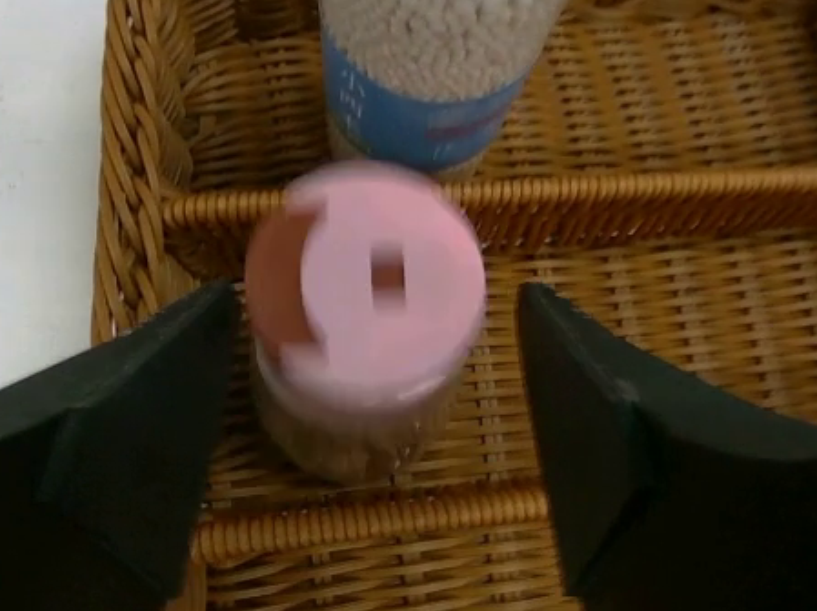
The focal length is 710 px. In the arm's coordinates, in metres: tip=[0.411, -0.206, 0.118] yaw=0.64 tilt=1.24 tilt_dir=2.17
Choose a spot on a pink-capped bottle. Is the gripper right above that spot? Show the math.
Pink-capped bottle: pixel (363, 279)
Going straight down, the gripper lands at: (373, 300)
Offset right in the picture ~ -0.003 m
Offset up in the picture ~ 0.001 m
Picture right, in the arm's axes = (cos(yaw), sin(yaw)) = (cos(0.64), sin(0.64)) = (0.802, 0.597)
Picture up, in the arm's axes = (-sin(yaw), cos(yaw)) = (-0.597, 0.802)
Move = offset right * picture right + offset up * picture up = -0.003 * (0.802, 0.597) + 0.001 * (-0.597, 0.802) = (-0.003, -0.001) m
Goal = tip + move = (0.411, -0.206) + (-0.003, -0.001) = (0.408, -0.207) m
Distance to move = sqrt((-0.003)**2 + (-0.001)**2) = 0.003 m
Lined up (within 0.02 m)? 0.003 < 0.02, so yes
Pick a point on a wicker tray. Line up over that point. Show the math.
Wicker tray: pixel (723, 188)
Going straight down, the gripper lands at: (373, 300)
Offset right in the picture ~ 0.109 m
Offset up in the picture ~ 0.046 m
Picture right, in the arm's axes = (cos(yaw), sin(yaw)) = (cos(0.64), sin(0.64)) = (0.802, 0.597)
Picture up, in the arm's axes = (-sin(yaw), cos(yaw)) = (-0.597, 0.802)
Move = offset right * picture right + offset up * picture up = 0.109 * (0.802, 0.597) + 0.046 * (-0.597, 0.802) = (0.060, 0.102) m
Goal = tip + move = (0.411, -0.206) + (0.060, 0.102) = (0.471, -0.104) m
Distance to move = sqrt(0.060**2 + 0.102**2) = 0.118 m
Lined up already (within 0.02 m)? 0.118 >= 0.02, so no
